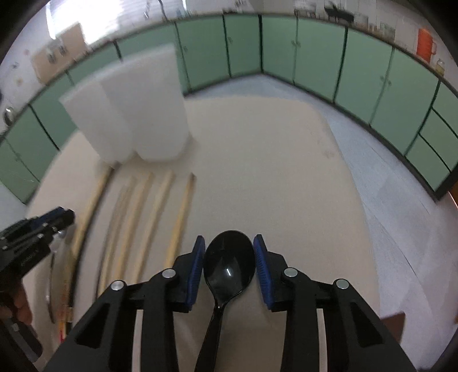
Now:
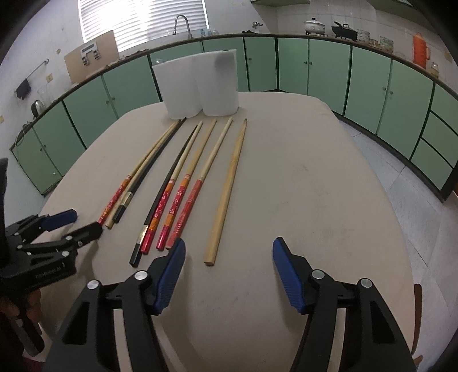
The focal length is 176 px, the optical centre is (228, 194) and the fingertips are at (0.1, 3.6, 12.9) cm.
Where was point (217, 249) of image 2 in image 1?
out of view
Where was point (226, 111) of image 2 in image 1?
[169, 153]
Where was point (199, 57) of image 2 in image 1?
[111, 81]
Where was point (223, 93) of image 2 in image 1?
[163, 127]
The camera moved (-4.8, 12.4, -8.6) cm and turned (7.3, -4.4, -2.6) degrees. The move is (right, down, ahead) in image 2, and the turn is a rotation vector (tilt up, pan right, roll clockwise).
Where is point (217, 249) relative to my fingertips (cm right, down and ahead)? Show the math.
In image 1: out of view, so can't triangulate
Depth ~ 13.0 cm
Right of the camera = (x - centre x) * depth / focal length = (217 - 228) * 13.0 / 176 = -0.8 cm
Down from the camera = (y - centre y) * depth / focal length = (249 - 194) * 13.0 / 176 = 4.1 cm
From the fingertips = (right, down, depth) - fingertips = (-0.8, 4.1, 13.0) - (0.1, 3.6, 12.9) = (-0.9, 0.5, 0.1) cm
Would the fingertips close on that exact spot? yes
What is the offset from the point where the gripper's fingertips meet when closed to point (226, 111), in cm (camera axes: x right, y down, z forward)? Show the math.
In image 1: (169, 153)
Lens distortion: too large to triangulate
Depth ~ 28.8 cm
Right of the camera ~ -0.4 cm
Down from the camera ~ -14.9 cm
From the fingertips = (right, down, depth) - fingertips = (-0.4, -14.9, 28.8) - (0.1, 3.6, 12.9) = (-0.5, -18.5, 15.9) cm
Would the fingertips close on that exact spot? no
